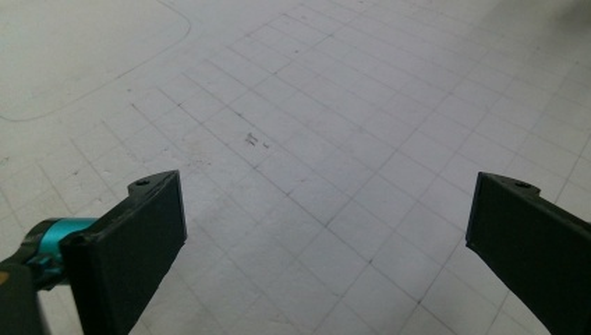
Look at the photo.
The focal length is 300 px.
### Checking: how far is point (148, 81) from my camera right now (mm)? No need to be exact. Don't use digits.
Two hundred two millimetres

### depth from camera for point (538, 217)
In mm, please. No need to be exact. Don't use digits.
Sixty-nine millimetres

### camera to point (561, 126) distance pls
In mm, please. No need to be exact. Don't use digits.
One hundred seventy-one millimetres

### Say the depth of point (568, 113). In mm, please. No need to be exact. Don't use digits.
One hundred seventy-six millimetres

